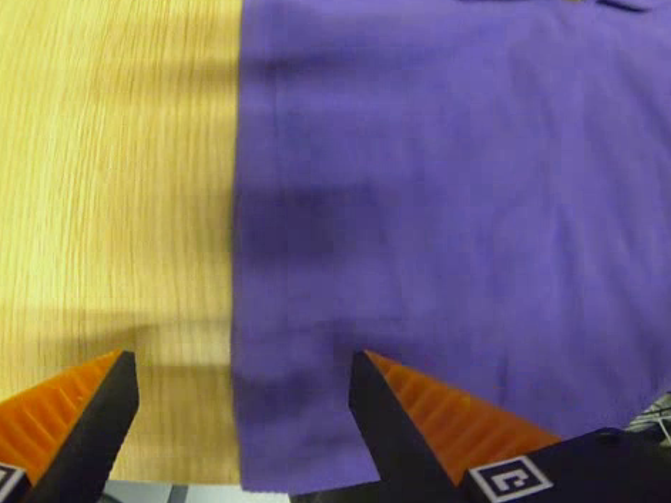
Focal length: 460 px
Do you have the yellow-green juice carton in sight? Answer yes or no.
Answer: No
